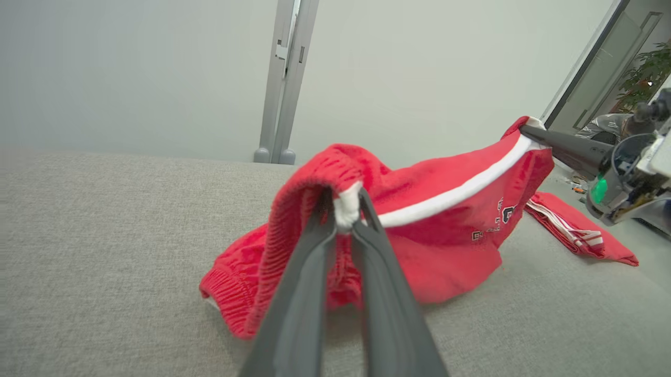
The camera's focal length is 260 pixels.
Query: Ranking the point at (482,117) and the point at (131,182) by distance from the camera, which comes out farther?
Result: The point at (482,117)
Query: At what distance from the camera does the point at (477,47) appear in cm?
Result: Approximately 70.5 cm
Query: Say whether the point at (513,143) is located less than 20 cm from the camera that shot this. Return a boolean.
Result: False
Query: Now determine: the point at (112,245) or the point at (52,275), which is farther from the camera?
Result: The point at (112,245)
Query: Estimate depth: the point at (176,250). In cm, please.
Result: Approximately 20.7 cm
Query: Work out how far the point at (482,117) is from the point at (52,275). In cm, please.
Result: Approximately 102.3 cm
